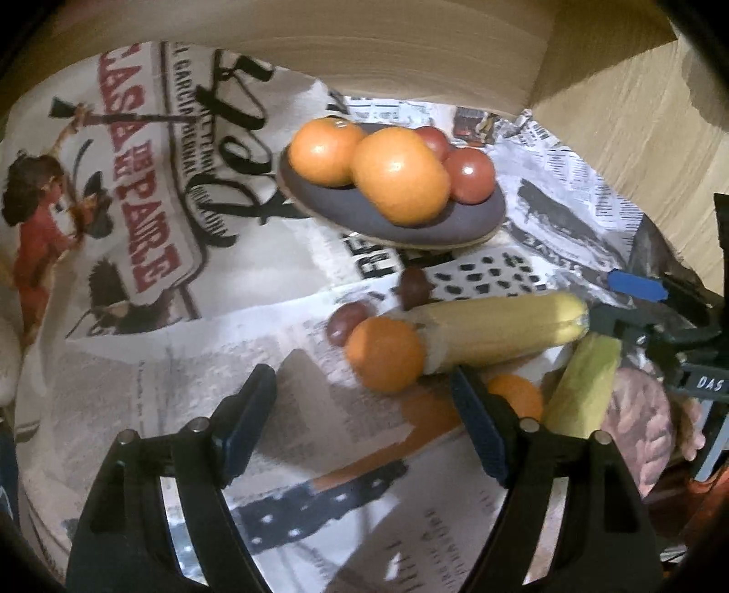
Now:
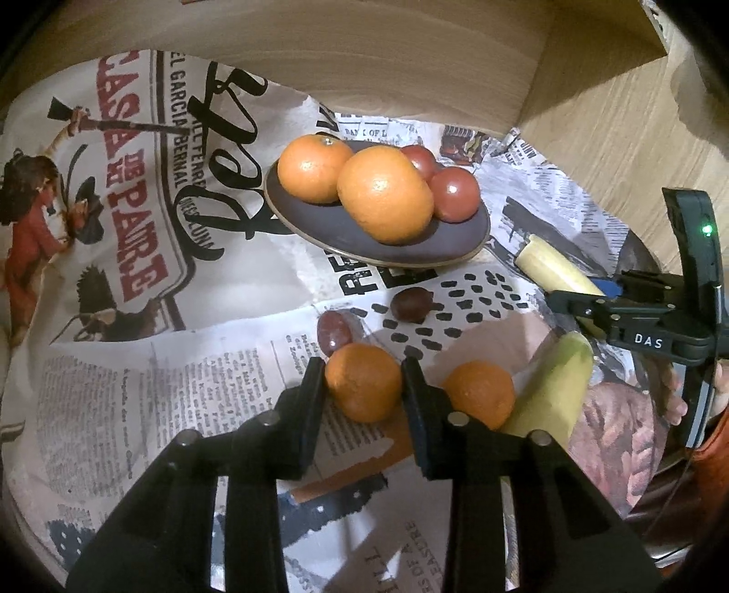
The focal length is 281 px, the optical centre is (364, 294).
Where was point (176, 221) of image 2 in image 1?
[187, 210]
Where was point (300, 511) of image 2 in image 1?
[319, 500]
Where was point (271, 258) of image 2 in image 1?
[287, 243]
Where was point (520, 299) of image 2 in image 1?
[539, 280]
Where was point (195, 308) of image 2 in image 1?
[210, 295]
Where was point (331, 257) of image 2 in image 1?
[348, 240]
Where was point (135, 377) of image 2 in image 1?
[150, 370]
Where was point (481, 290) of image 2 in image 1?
[499, 273]
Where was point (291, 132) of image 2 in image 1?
[301, 116]
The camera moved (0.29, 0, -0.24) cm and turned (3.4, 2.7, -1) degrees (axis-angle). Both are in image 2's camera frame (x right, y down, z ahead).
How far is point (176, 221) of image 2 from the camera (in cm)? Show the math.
Match in image 1: (187, 210)
Lens distortion: too large to triangulate
Estimated depth ≈ 18.3 cm
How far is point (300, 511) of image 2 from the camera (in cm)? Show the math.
Match in image 1: (319, 500)
Lens distortion: too large to triangulate
Estimated depth ≈ 8.8 cm
